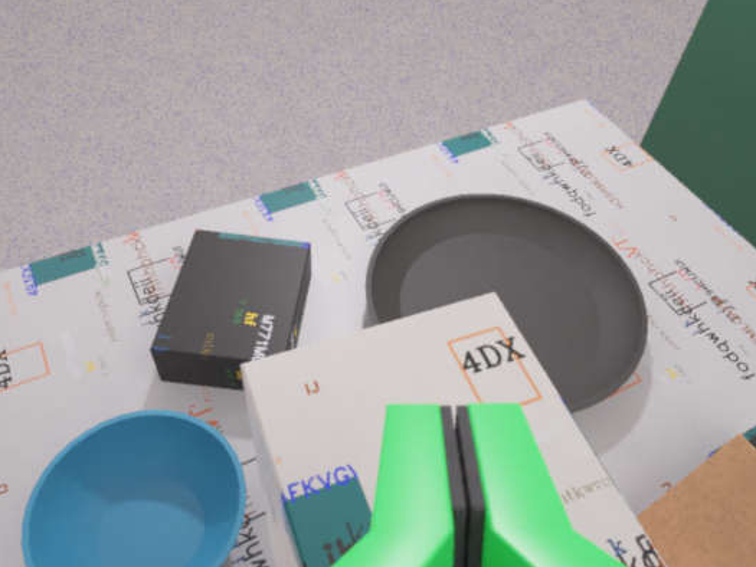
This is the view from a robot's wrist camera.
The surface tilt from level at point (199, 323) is 0°.
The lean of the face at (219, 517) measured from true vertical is 41°.
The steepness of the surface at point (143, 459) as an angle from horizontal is 49°.
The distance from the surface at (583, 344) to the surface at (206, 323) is 237 mm.
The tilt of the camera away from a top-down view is 39°.
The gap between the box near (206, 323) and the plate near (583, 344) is 38 mm.
